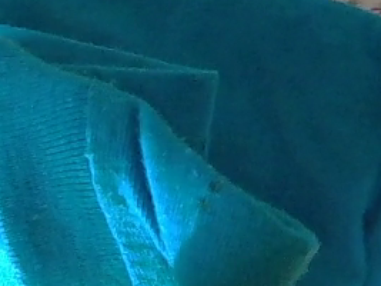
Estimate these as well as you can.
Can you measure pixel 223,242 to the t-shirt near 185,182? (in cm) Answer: Just about 1.0 centimetres.
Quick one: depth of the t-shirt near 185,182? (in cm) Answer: Maybe 8.1 centimetres.
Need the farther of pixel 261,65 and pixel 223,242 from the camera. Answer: It's pixel 261,65.
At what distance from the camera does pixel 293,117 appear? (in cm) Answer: The camera is 19.5 centimetres from pixel 293,117.
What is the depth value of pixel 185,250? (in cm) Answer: I'd estimate 7.9 centimetres.
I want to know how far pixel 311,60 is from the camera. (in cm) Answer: Depth: 19.4 centimetres.
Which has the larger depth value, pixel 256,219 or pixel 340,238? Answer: Pixel 340,238 is further away.
